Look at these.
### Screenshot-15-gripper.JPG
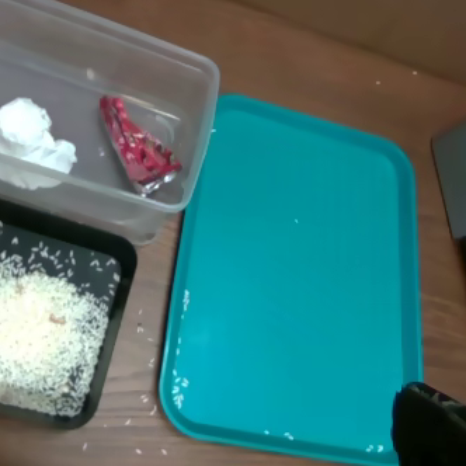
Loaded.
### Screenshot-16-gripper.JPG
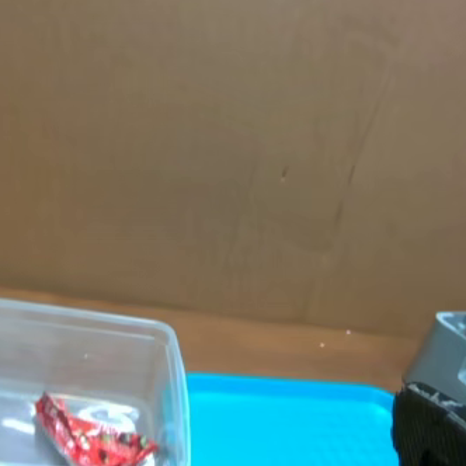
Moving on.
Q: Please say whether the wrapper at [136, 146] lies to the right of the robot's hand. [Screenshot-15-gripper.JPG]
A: no
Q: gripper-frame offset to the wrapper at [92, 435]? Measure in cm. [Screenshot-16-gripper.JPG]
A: 7.4 cm left, 25.0 cm down, 20.5 cm forward
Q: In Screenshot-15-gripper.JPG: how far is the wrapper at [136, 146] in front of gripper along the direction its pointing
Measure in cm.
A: 43.5 cm
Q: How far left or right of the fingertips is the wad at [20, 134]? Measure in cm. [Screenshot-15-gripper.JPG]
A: 16.1 cm left
